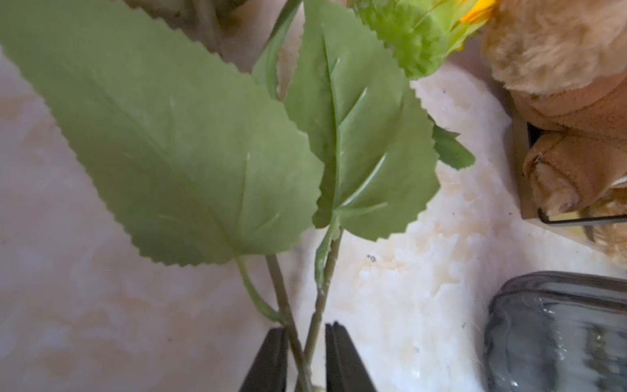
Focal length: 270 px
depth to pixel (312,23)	0.106 m
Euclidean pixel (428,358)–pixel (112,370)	0.145 m
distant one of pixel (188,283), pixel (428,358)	pixel (428,358)
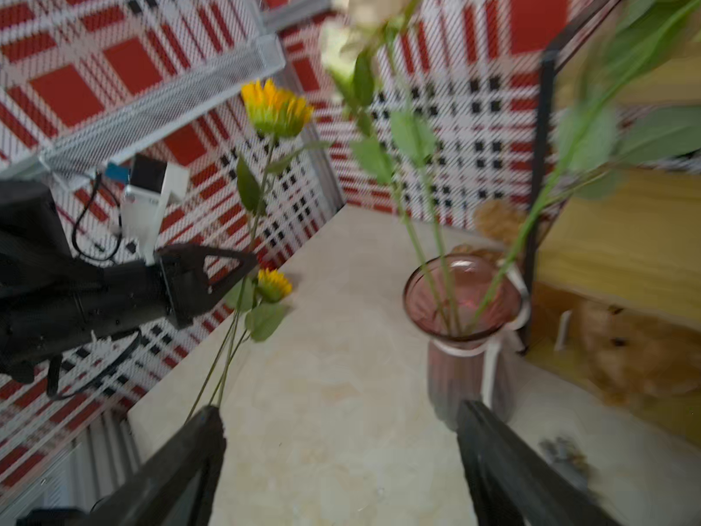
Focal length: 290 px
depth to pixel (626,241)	0.312 m
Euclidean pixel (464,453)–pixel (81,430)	0.830 m
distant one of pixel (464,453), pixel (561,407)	pixel (561,407)
